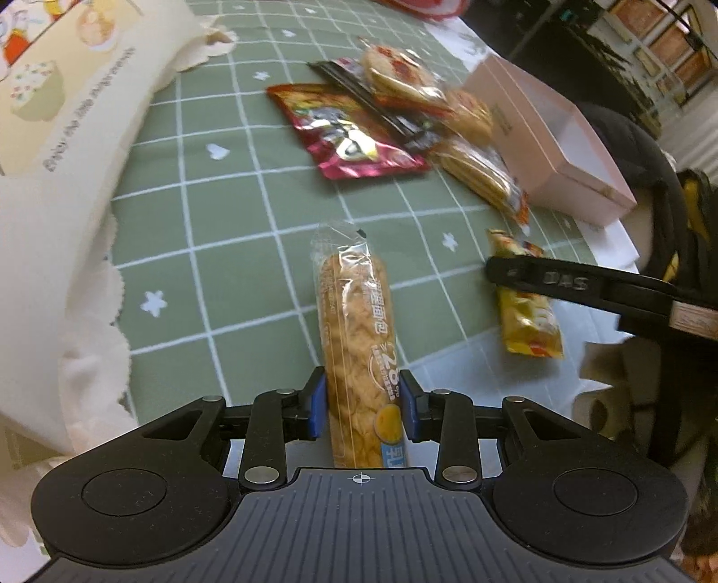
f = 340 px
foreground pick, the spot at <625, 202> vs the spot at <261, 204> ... spot at <261, 204>
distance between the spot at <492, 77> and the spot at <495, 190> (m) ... 0.187
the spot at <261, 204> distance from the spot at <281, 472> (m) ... 0.167
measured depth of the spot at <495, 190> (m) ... 0.256
